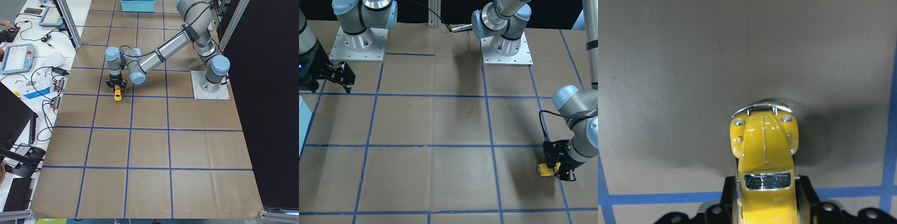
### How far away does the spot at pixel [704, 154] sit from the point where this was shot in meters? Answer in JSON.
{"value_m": 0.177}

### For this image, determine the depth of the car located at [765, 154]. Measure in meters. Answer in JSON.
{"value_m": 0.135}

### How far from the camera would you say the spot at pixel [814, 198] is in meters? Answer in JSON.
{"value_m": 0.115}

